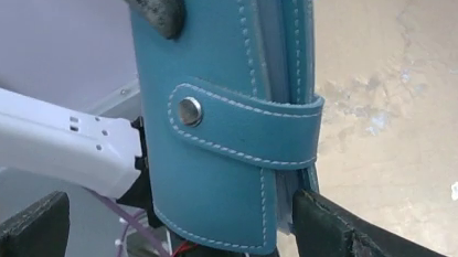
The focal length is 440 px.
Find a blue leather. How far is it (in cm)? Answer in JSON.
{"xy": [227, 172], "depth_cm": 14.5}
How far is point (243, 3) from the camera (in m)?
0.124
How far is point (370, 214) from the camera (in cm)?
42.4
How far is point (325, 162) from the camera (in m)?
0.477
